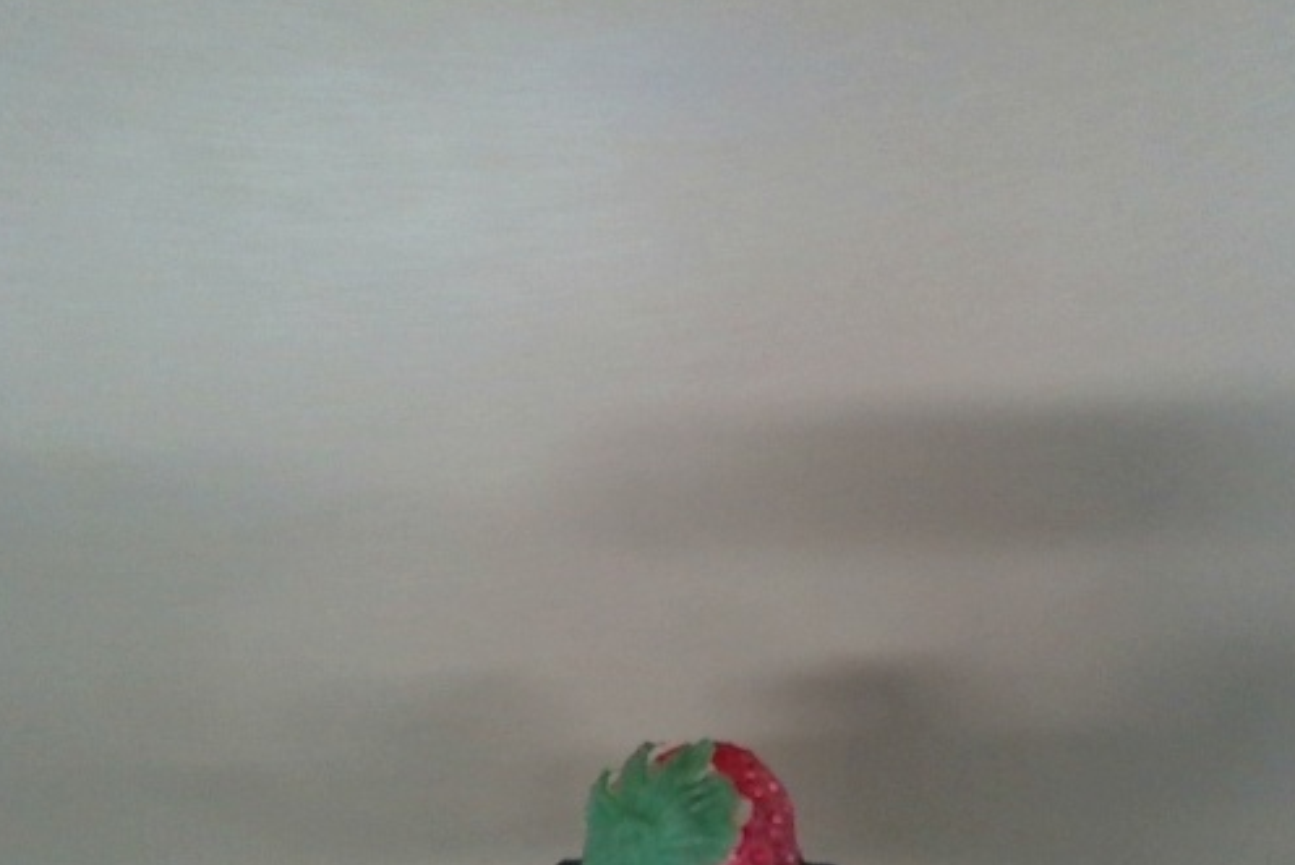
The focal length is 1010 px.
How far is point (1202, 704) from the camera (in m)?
0.231
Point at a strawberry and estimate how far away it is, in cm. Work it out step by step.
Pixel: (690, 853)
Opposite edges: (584, 862), (798, 844)
Apparent span = √((798 − 584)² + (862 − 844)²) = 215 px
Actual span ≈ 3.1 cm
Depth = focal length × actual span ÷ apparent span = 1010 × 3.1 ÷ 215 = 14.6 cm
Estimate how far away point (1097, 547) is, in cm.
22.3
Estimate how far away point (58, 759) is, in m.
0.240
